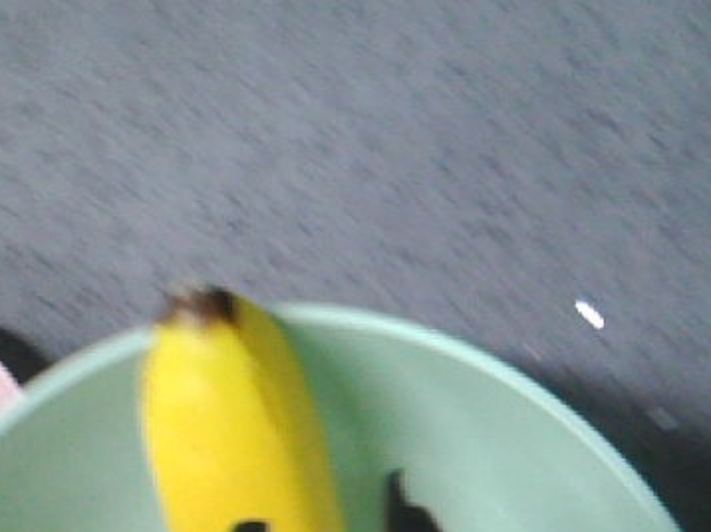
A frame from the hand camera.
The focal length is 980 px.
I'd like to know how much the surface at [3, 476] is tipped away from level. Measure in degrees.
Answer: 74°.
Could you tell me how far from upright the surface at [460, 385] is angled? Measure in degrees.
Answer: 12°.
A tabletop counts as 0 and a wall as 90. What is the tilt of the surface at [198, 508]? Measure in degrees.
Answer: 45°.
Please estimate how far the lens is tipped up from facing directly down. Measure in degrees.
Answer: 25°.
